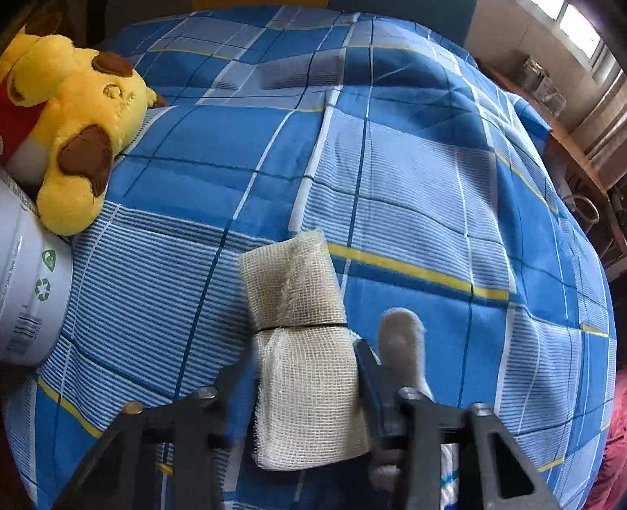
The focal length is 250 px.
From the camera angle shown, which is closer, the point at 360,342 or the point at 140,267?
the point at 360,342

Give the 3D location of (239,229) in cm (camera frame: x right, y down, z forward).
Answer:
(-4.5, -1.6, 15.0)

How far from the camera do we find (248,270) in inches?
4.42

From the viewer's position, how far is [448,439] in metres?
0.06

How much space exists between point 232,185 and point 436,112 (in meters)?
0.22

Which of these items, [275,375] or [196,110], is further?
[196,110]

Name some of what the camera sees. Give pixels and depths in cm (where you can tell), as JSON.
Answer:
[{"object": "folded cream gauze roll", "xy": [296, 315], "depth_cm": 10.6}, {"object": "yellow plush dog", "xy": [79, 127]}]

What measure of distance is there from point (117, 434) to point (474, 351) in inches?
7.62

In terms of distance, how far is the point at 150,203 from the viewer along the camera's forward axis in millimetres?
150

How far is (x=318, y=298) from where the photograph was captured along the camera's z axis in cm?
10.8

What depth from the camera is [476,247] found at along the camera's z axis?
0.17m

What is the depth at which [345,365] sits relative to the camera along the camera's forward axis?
92 mm

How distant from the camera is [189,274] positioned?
135 mm

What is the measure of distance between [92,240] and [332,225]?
0.17m

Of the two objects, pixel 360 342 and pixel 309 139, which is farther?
pixel 309 139

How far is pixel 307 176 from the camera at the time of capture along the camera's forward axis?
170 mm

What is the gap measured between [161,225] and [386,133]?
204mm

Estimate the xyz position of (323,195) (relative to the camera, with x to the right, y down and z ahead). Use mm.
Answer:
(7, -40, 167)
